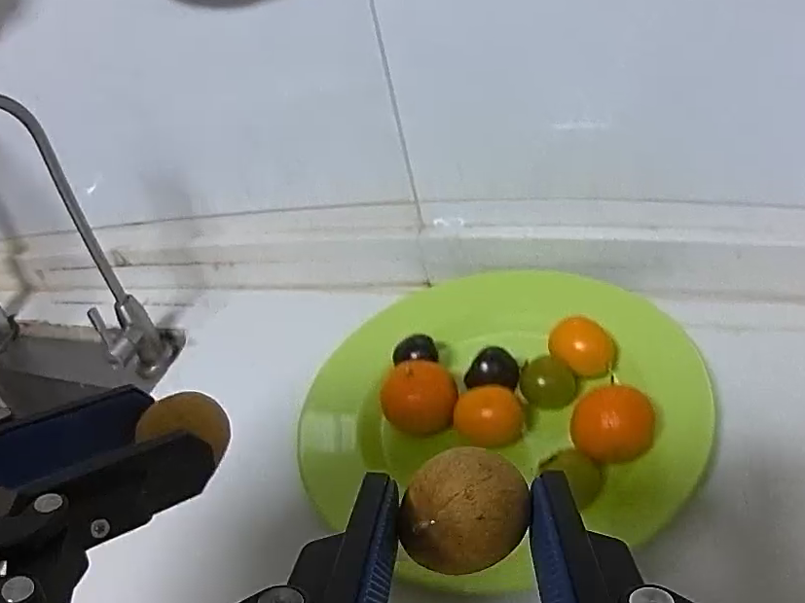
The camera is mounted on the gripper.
[request] The orange at (419, 394) or the faucet at (138, 345): which one is farther away from the camera?
[reply] the faucet
[request] Does the orange at (419, 394) surpass 7 cm in width? Write 1 for yes and 0 for no.
[reply] 0
[request] How far does the camera sit from the green plate at (344, 433)? A rough figure will do.
[reply] around 31 cm
